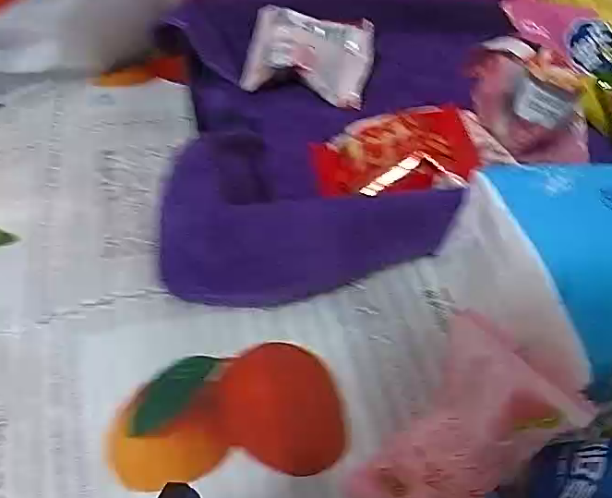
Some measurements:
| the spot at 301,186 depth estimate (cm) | 25.5 |
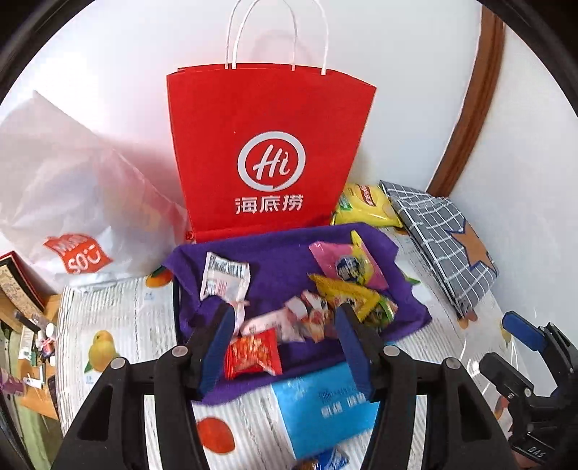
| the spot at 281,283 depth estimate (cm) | 32.3 |
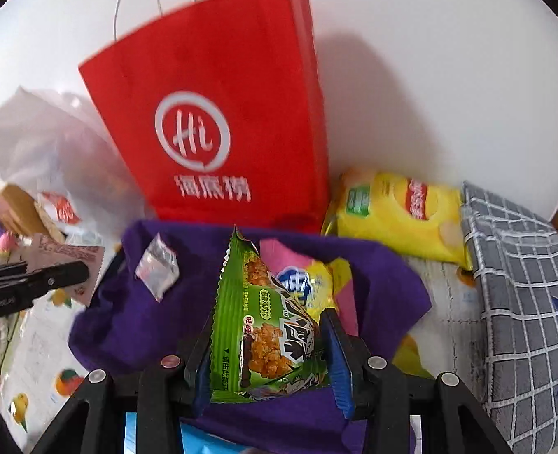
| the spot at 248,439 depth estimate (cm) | 13.6 |
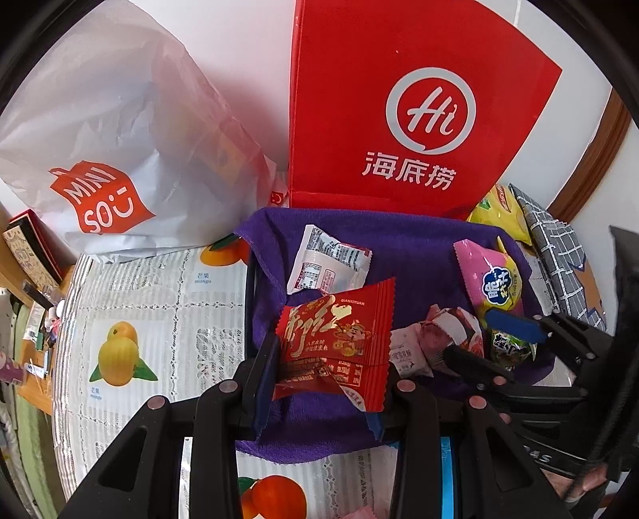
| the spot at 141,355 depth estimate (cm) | 17.5 |
